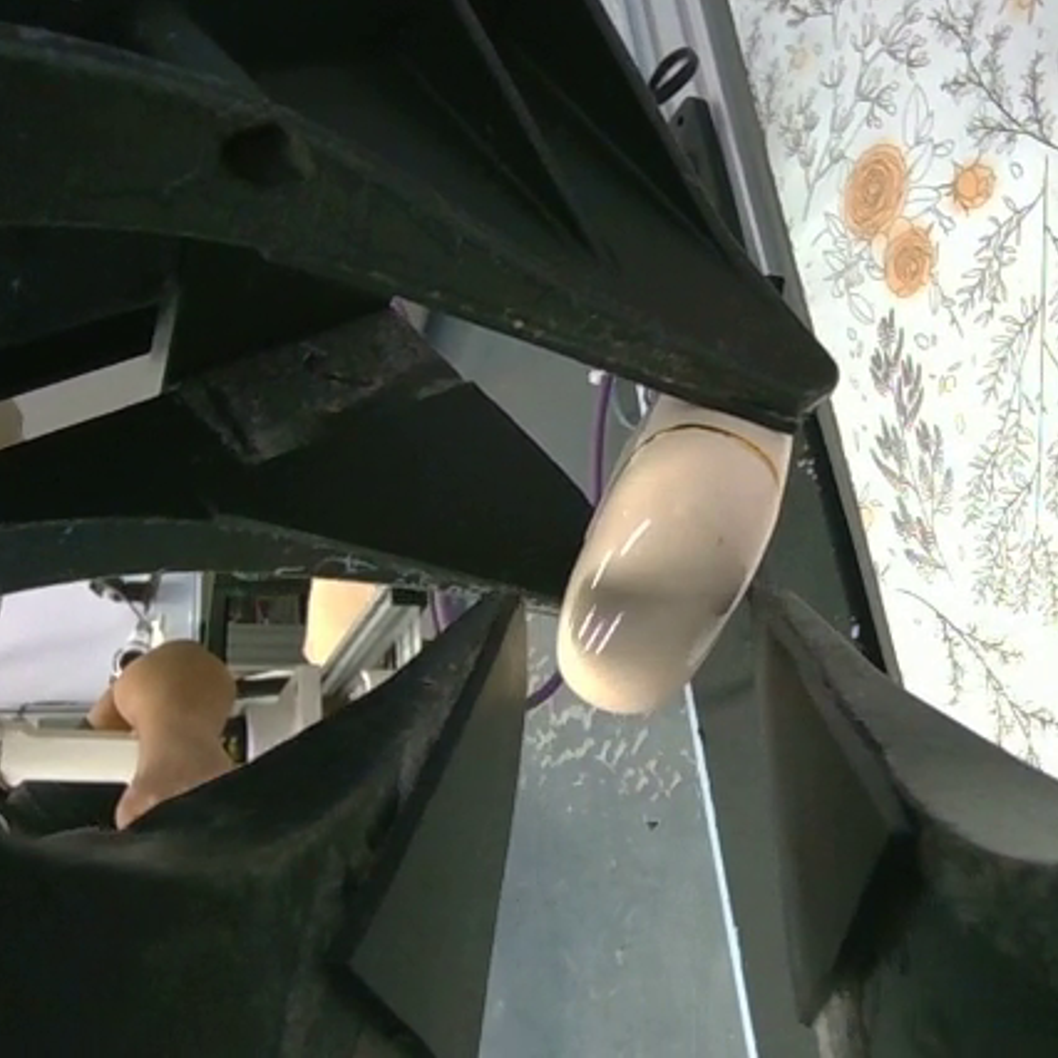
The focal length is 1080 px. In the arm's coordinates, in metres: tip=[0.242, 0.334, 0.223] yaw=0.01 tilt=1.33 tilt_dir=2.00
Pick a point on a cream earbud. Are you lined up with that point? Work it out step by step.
Cream earbud: pixel (684, 522)
Where the gripper would land, going straight down: (640, 605)
Offset right in the picture ≈ 0.013 m
Offset up in the picture ≈ 0.010 m
Picture right, in the arm's axes = (cos(yaw), sin(yaw)) = (cos(0.01), sin(0.01)) = (1.000, 0.010)
Picture up, in the arm's axes = (-sin(yaw), cos(yaw)) = (-0.010, 1.000)
Move = offset right * picture right + offset up * picture up = 0.013 * (1.000, 0.010) + 0.010 * (-0.010, 1.000) = (0.013, 0.010) m
New position = tip + move = (0.242, 0.334) + (0.013, 0.010) = (0.255, 0.344) m
Length of the move = sqrt(0.013^2 + 0.010^2) = 0.016 m
Lined up (within 0.02 m)? 0.016 < 0.02, so yes
